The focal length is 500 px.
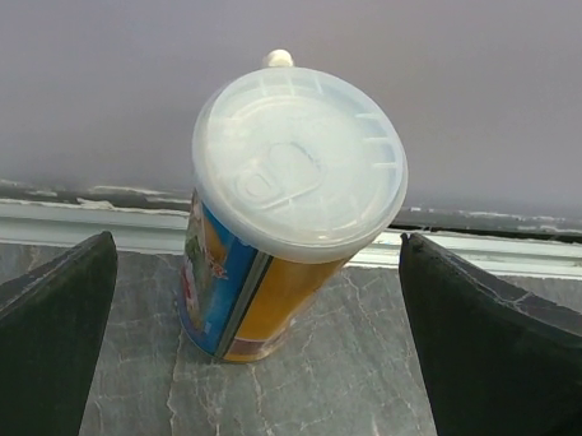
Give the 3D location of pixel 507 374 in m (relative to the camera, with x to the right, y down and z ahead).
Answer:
(0.037, 0.027, 0.089)

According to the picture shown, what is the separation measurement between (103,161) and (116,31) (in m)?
0.113

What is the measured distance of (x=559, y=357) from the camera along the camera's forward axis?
0.074m

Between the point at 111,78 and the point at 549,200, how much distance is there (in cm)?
33.4

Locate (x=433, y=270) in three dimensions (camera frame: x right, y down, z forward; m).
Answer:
(0.035, 0.013, 0.125)

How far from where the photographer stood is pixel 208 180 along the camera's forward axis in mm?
137

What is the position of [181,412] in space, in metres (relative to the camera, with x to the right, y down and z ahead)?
(-0.052, 0.092, 0.237)

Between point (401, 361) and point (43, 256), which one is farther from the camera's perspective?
point (401, 361)

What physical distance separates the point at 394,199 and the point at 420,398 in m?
0.162

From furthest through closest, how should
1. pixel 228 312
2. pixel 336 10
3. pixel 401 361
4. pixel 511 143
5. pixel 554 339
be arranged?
pixel 511 143
pixel 401 361
pixel 336 10
pixel 228 312
pixel 554 339

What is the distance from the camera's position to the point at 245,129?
14.7cm

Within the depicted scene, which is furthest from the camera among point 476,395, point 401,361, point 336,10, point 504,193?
point 504,193

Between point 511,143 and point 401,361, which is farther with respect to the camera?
point 511,143

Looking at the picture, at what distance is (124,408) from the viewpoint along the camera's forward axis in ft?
0.762

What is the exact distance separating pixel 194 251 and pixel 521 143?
23.8cm

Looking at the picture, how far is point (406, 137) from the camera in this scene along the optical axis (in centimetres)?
30.8

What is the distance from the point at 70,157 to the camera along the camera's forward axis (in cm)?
30.2

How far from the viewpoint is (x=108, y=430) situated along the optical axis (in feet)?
0.743

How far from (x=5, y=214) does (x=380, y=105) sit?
24.4 centimetres

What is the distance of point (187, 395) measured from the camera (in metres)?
0.242

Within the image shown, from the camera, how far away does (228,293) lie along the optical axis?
174mm

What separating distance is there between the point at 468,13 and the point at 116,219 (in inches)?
9.46

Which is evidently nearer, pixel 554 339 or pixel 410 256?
pixel 554 339
